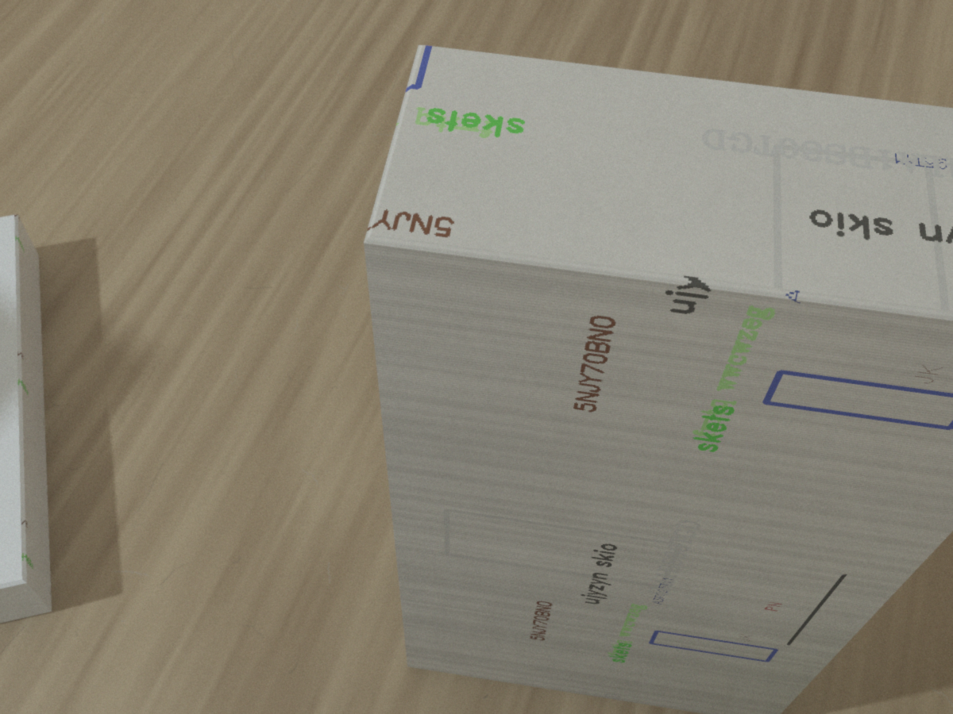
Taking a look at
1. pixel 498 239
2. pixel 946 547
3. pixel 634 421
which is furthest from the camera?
pixel 946 547

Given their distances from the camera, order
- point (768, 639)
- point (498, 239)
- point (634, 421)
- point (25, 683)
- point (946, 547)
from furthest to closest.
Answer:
1. point (946, 547)
2. point (25, 683)
3. point (768, 639)
4. point (634, 421)
5. point (498, 239)

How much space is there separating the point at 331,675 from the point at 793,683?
0.110 m

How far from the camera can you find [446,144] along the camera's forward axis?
13.5 centimetres

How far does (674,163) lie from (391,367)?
4.8 cm

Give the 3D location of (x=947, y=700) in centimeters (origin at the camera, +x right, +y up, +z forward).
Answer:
(11.6, -8.5, 26.1)

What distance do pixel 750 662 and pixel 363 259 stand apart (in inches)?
6.85

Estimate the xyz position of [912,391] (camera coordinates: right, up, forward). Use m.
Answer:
(0.056, -0.004, 0.135)

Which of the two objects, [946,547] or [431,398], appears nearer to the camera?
[431,398]

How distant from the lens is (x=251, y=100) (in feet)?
1.226

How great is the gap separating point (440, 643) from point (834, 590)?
0.310ft

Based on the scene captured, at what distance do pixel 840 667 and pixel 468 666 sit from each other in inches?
3.69

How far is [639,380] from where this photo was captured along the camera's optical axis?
14.2 cm

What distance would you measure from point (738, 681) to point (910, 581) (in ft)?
0.237

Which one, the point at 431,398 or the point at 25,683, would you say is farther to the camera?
the point at 25,683

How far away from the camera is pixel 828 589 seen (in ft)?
0.615

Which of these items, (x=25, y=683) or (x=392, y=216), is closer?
(x=392, y=216)

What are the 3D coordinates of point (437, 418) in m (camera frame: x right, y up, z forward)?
(-0.006, -0.009, 0.159)

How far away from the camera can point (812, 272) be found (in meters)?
0.125

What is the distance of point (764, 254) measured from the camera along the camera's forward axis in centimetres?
12.6

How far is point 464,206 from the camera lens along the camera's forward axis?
13.0 cm

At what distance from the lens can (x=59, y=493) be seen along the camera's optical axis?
287 mm

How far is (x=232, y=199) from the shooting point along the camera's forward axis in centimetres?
34.8
